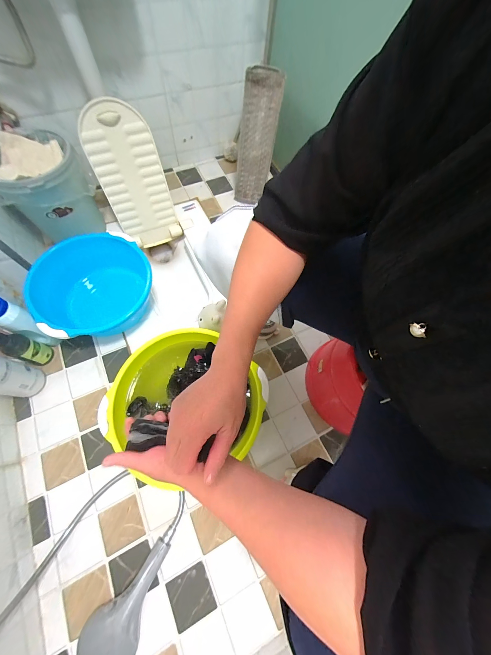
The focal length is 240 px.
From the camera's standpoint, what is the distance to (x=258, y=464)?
2.152 feet

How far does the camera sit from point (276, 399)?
73.2cm

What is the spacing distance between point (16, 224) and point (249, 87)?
2.846 feet

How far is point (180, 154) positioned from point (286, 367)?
3.486ft

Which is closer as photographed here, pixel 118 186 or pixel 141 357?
pixel 141 357

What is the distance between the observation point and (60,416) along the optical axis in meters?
0.673

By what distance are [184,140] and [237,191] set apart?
34.1cm

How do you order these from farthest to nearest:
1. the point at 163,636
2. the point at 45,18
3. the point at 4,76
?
the point at 4,76 > the point at 45,18 > the point at 163,636

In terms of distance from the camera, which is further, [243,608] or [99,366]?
[99,366]

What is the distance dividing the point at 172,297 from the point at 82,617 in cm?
91.4

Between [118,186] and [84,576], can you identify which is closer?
[84,576]

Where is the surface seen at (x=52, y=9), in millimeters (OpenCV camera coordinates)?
(-485, -800, 596)

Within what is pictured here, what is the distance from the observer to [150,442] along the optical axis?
0.311 metres

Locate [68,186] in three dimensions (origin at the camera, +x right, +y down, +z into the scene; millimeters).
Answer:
(-532, -422, 710)

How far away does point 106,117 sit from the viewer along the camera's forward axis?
2.389ft

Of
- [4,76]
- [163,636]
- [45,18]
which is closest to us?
[163,636]

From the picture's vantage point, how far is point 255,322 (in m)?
0.294

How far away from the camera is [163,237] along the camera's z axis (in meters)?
1.010

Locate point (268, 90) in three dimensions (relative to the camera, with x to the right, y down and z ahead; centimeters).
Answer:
(7.5, -78.7, 78.6)

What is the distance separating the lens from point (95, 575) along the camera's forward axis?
21.52 inches

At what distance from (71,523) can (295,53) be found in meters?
1.631

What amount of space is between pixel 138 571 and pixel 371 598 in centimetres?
64.5

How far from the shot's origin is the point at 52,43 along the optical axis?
657 mm
